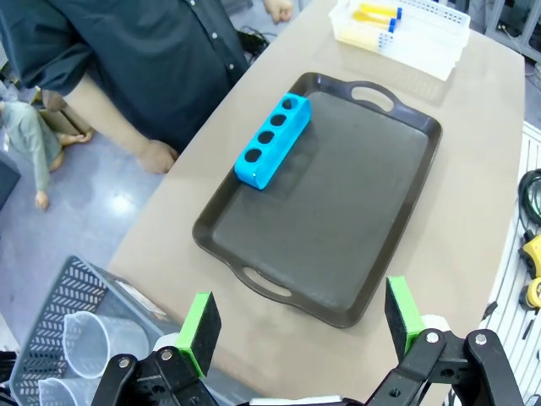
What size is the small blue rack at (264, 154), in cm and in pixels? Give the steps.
Physical size ~ 17.2 cm
Opposite edges: (245, 182), (301, 97)
Size in pixels = sqrt((301 - 245)**2 + (182 - 97)**2) = 102 px
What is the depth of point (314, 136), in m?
0.529
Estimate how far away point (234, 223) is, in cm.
49.3
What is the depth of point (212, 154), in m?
0.556
